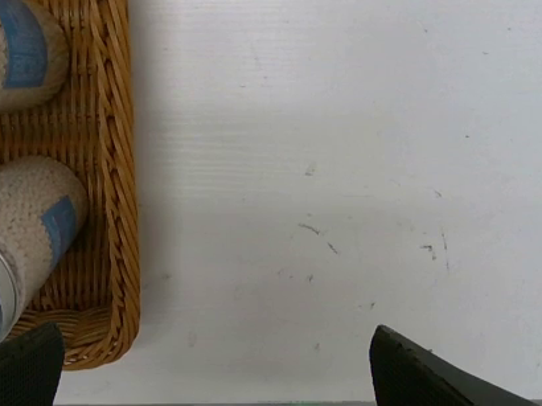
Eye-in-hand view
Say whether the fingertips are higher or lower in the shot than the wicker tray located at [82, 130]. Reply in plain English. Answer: In the shot, the fingertips appear lower than the wicker tray located at [82, 130].
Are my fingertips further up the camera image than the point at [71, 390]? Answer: Yes.
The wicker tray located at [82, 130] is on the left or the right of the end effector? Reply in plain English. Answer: From what I can see, left.
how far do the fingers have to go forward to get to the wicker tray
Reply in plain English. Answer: Around 18.2 centimetres forward.
